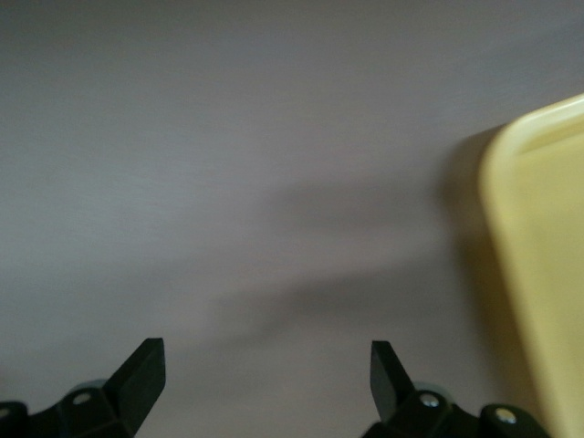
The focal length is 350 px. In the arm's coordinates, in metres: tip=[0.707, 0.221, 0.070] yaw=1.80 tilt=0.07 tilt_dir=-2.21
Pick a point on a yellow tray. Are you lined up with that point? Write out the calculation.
Yellow tray: at (532, 166)
Spot straight below the gripper: (282, 302)
Gap right in the picture ≈ 0.163 m
Gap up in the picture ≈ 0.088 m
Picture right, in the arm's axes = (cos(yaw), sin(yaw)) = (cos(1.80), sin(1.80)) = (-0.227, 0.974)
Picture up, in the arm's axes = (-sin(yaw), cos(yaw)) = (-0.974, -0.227)
Move = gap right × picture right + gap up × picture up = 0.163 × (-0.227, 0.974) + 0.088 × (-0.974, -0.227) = (-0.123, 0.139) m
Target = tip + move = (0.707, 0.221) + (-0.123, 0.139) = (0.584, 0.360) m
Length of the move = √((-0.123)² + 0.139²) = 0.186 m
Lined up (within 0.02 m)? 0.186 ≥ 0.02, so no
